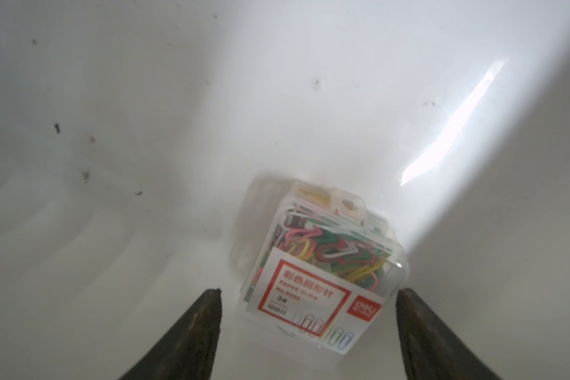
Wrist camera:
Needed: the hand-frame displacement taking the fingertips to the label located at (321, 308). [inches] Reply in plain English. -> Looks like 0.2 inches to the right, 0.1 inches down and 0.0 inches back.
